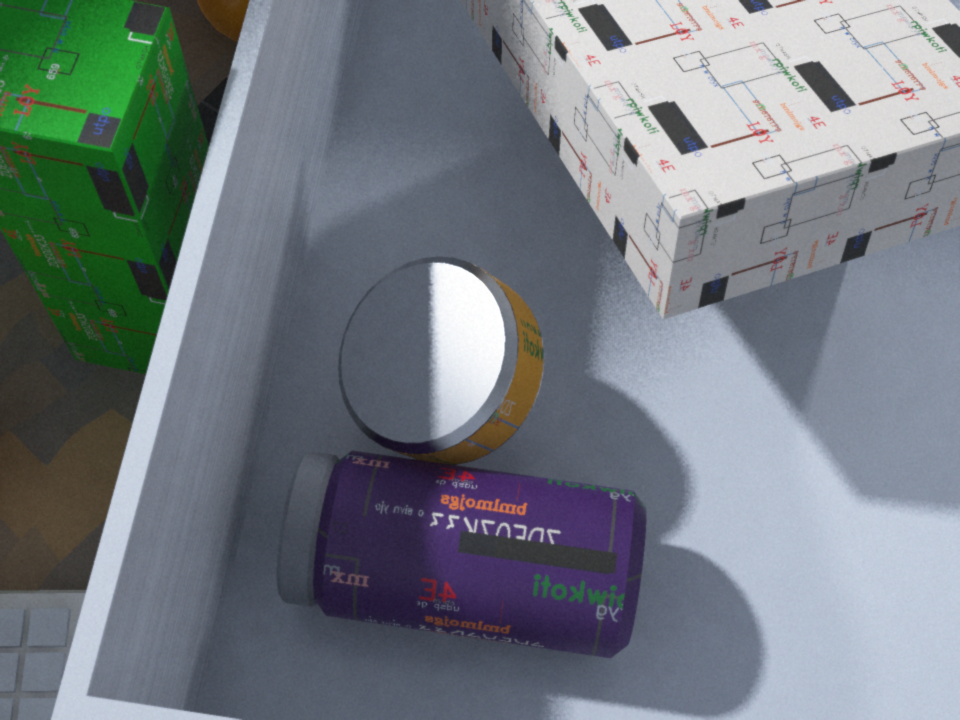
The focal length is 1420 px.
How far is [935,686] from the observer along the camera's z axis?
607mm

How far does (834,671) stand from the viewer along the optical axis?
60.9 cm

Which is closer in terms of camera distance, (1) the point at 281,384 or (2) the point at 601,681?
(2) the point at 601,681

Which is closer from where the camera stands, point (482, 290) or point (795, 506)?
point (482, 290)

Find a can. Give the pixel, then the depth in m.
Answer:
(440, 361), 0.583 m

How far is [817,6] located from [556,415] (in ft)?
0.70

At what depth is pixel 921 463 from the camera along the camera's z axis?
0.65 m

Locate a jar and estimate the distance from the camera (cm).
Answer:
[463, 551], 56.0 cm

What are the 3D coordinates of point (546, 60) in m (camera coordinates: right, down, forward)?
(0.028, -0.127, 0.601)

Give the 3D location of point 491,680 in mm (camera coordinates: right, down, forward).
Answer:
(5, 137, 606)

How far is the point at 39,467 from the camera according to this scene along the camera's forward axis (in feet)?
2.13

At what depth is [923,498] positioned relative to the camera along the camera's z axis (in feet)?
2.11

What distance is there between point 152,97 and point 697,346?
0.29 m

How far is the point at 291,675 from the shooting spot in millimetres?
606

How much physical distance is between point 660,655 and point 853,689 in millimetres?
83

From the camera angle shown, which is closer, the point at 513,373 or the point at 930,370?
the point at 513,373

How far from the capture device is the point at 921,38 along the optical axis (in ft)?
1.91

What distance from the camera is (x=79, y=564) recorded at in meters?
0.63

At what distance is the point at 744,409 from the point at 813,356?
0.147ft
